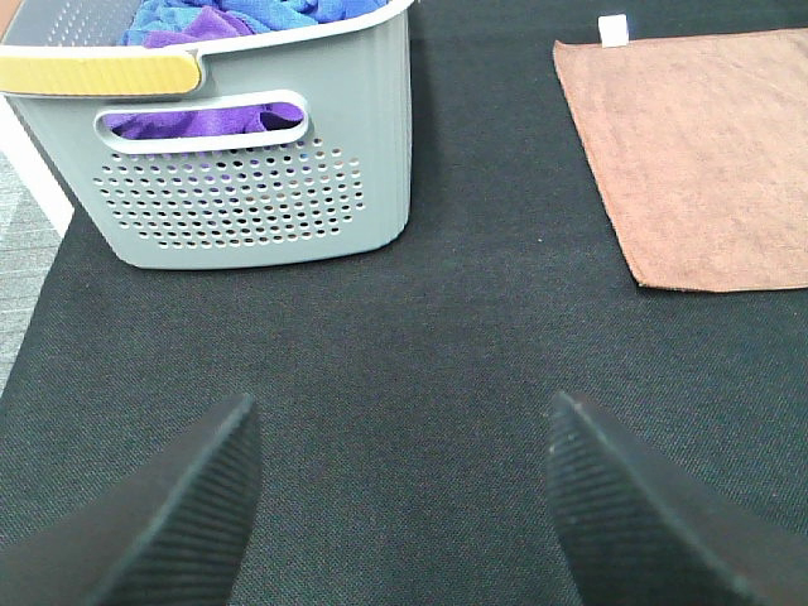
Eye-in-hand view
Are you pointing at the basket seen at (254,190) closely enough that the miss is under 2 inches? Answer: no
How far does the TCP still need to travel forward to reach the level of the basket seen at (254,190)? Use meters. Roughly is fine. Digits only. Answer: 0.29
